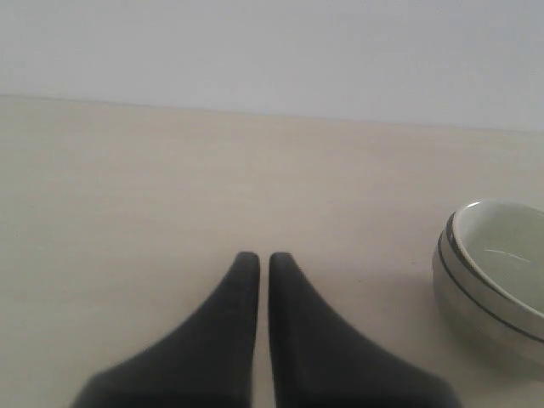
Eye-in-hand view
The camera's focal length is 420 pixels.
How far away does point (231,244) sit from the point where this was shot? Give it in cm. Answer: 41 centimeters
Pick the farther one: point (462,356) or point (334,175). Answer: point (334,175)
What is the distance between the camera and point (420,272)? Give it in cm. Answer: 40 centimeters
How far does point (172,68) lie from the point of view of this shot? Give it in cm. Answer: 64 centimeters
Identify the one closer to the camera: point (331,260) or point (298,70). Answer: point (331,260)
